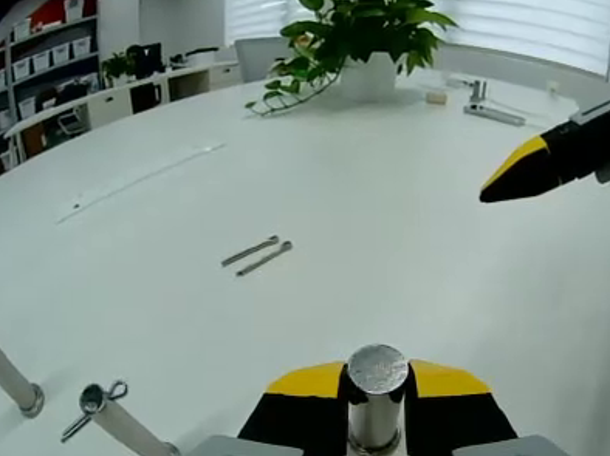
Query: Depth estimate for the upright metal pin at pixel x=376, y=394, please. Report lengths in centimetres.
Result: 9.3 centimetres
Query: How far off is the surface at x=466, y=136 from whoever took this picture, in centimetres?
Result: 50.2 centimetres
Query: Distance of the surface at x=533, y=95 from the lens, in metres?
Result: 1.051 metres
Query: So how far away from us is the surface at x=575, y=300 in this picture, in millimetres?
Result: 176 millimetres
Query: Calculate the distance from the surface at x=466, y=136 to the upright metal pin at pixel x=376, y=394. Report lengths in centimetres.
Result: 52.7 centimetres
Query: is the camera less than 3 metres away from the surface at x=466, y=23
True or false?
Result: true
